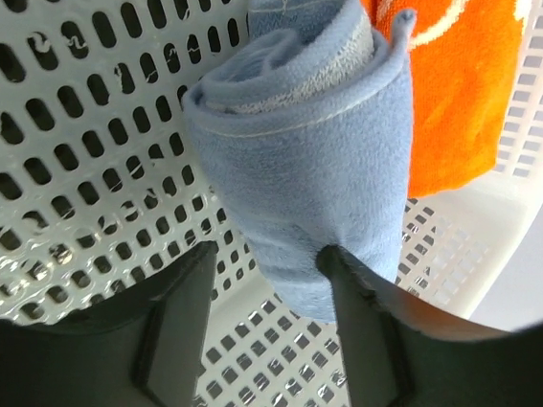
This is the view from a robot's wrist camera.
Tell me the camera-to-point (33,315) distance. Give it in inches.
5.6
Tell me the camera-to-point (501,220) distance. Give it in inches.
10.4
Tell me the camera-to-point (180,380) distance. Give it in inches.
3.6
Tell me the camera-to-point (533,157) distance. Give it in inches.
9.6
